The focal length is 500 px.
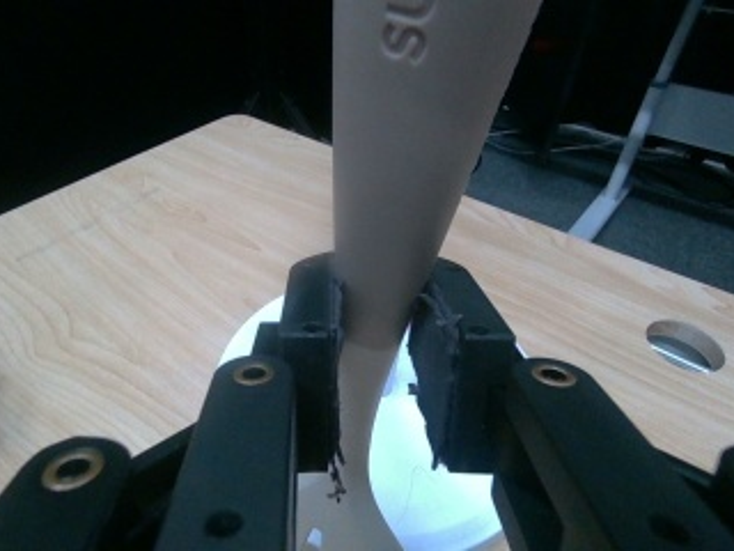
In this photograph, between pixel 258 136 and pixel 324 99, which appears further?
pixel 324 99

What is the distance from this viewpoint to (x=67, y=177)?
1.112m

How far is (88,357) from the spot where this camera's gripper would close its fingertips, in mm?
298

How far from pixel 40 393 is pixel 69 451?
0.313 metres

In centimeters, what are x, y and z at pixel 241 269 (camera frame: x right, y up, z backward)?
(-10.6, 0.5, -41.3)

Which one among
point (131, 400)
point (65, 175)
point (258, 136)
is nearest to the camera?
point (131, 400)

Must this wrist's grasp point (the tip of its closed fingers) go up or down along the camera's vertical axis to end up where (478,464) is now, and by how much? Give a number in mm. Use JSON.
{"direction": "down", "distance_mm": 24}

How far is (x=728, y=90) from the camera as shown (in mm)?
1551

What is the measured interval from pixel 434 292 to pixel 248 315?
0.992ft

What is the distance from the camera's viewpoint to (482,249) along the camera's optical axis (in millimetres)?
452

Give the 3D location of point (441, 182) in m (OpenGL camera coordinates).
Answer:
(0.010, 0.013, -0.072)

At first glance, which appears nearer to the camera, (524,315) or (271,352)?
(271,352)

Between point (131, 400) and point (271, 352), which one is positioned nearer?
point (271, 352)

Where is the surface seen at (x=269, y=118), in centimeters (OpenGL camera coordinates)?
(-31.1, 49.9, -155.9)

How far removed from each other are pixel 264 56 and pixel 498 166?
0.927m

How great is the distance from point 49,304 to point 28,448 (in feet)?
0.427

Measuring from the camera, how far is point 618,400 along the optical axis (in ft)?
1.104

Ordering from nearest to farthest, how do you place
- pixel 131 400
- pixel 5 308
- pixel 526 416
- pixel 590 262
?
pixel 526 416 → pixel 131 400 → pixel 5 308 → pixel 590 262

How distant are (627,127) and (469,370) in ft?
7.037

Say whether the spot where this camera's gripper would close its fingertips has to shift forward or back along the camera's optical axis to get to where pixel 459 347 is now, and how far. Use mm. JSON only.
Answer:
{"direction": "back", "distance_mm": 36}

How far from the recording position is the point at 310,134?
1.536 meters

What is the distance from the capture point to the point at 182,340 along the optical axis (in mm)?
351

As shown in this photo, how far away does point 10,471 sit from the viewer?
26.7cm

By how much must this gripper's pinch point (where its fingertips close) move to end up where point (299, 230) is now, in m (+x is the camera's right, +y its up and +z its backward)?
(-0.063, 0.048, -0.348)

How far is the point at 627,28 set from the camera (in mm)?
1754

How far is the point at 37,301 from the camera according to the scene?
0.370 metres

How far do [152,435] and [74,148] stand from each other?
3.455 ft
